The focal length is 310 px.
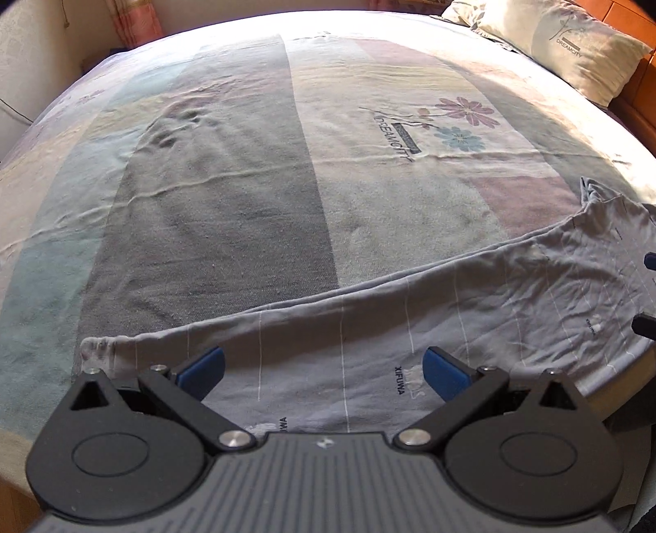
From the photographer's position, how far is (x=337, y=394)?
18.5 centimetres

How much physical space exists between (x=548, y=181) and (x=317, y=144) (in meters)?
0.307

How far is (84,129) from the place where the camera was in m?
0.421

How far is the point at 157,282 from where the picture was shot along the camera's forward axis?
0.233 m

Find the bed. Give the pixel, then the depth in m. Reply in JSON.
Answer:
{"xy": [230, 172], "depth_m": 0.302}

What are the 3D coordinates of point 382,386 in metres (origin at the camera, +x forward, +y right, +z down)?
(0.187, 0.037, 0.071)

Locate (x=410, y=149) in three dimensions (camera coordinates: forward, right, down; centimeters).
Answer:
(32.9, 10.1, -14.9)

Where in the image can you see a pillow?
(574, 44)

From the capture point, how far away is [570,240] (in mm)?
248

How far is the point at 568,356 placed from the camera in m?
0.188

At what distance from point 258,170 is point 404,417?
26.6 centimetres

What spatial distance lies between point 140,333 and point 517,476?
24.8cm

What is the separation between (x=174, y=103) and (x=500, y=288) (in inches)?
21.64

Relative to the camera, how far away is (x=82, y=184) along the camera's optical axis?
31.7cm

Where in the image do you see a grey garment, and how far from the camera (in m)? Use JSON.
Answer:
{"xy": [369, 328], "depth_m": 0.208}

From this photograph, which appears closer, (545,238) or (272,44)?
(545,238)

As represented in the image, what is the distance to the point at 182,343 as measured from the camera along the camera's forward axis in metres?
0.193

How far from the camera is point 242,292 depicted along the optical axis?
0.751 feet

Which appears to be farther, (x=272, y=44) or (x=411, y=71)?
(x=272, y=44)

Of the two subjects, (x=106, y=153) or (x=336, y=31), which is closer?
(x=106, y=153)
